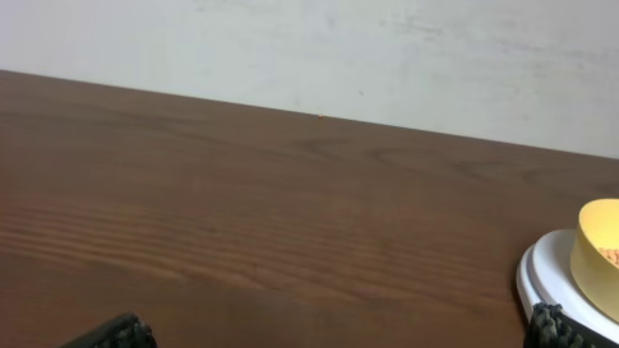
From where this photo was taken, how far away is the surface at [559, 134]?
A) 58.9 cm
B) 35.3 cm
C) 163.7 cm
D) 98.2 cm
A
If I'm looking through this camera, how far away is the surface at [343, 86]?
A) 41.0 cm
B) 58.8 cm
B
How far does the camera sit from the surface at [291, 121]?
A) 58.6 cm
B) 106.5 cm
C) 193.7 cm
A
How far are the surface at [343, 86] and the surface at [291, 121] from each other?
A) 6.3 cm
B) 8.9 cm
B
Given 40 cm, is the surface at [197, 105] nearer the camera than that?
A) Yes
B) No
B
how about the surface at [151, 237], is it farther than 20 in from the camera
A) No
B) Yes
A
